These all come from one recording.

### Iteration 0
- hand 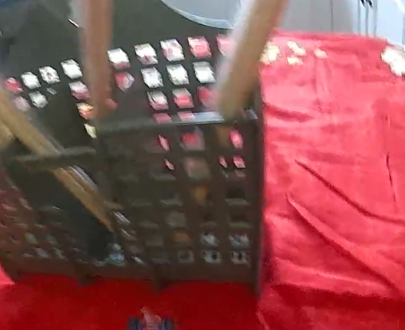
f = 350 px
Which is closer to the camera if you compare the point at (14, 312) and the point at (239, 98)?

point at (239, 98)


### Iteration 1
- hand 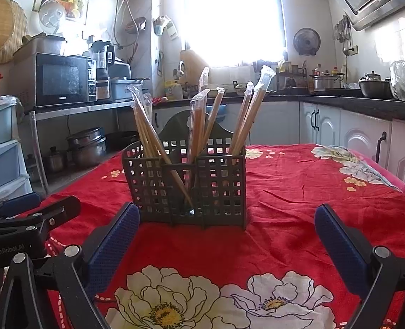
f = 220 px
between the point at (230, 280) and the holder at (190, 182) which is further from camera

holder at (190, 182)

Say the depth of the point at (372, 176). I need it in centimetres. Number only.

35.4

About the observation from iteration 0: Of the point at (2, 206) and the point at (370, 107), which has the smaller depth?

point at (2, 206)

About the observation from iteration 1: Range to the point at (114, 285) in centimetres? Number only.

19.6

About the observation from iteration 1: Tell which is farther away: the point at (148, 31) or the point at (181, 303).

point at (148, 31)

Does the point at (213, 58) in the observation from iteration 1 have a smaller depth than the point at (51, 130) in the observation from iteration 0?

no

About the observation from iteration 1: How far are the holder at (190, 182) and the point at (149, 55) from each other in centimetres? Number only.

202.9

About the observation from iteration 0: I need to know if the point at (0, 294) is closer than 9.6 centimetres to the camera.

no

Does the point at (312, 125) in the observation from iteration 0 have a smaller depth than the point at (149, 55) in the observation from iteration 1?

yes

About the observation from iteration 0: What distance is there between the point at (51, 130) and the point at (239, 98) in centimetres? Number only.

10.6

